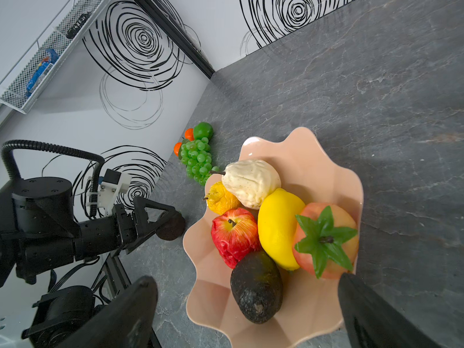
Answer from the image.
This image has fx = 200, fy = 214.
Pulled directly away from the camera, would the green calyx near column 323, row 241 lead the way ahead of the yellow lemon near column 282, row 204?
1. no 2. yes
1
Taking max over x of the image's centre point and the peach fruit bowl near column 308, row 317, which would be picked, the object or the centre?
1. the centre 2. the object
2
